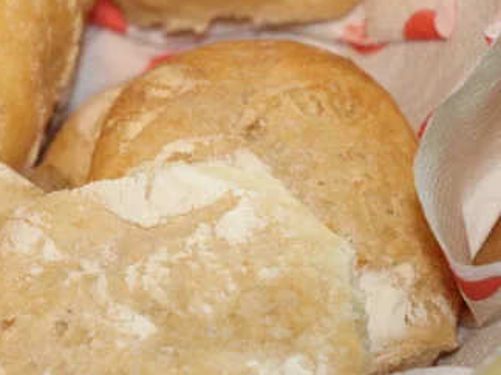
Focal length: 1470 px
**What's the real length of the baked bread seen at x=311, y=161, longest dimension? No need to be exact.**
The physical length of the baked bread seen at x=311, y=161 comes to roughly 4 inches.

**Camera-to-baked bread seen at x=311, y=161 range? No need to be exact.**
In this image, the depth of the baked bread seen at x=311, y=161 is roughly 14 inches.

